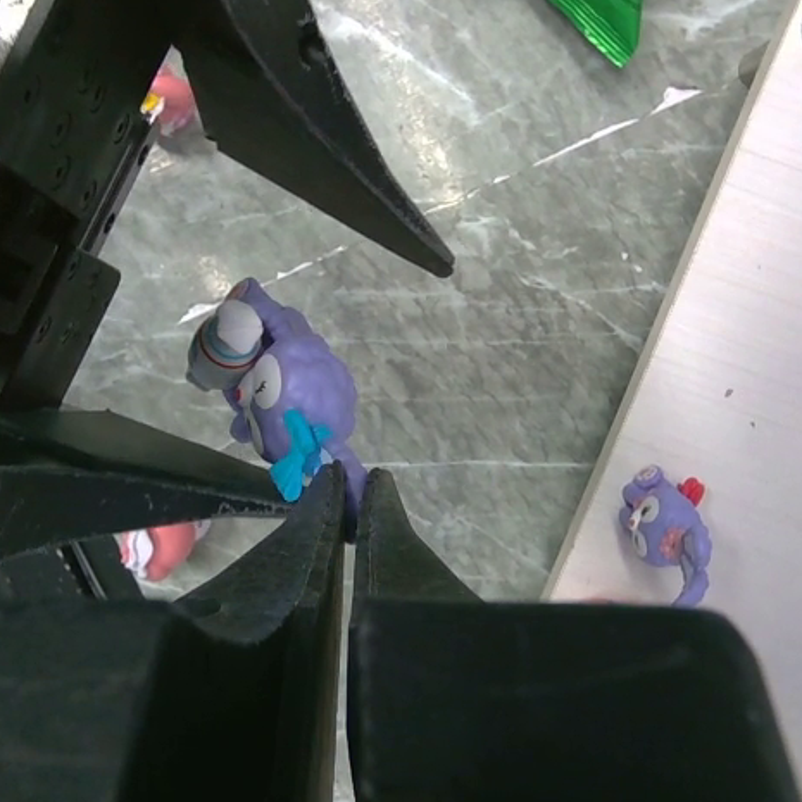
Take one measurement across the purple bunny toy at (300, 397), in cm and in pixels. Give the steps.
Physical span ≈ 3.2 cm
Edge pixels: (250, 440), (343, 361)
Apparent span = √((343 − 250)² + (440 − 361)²) = 122 px
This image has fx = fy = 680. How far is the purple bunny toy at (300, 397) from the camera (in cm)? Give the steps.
Distance from the camera = focal length × physical span / apparent span = 680 × 3.2 / 122 = 17.8 cm
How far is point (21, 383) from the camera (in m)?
0.15
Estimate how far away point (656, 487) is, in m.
0.33
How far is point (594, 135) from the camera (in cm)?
38.4
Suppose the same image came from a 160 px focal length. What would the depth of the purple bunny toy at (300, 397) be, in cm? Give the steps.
Distance from the camera = focal length × physical span / apparent span = 160 × 3.2 / 122 = 4.2 cm
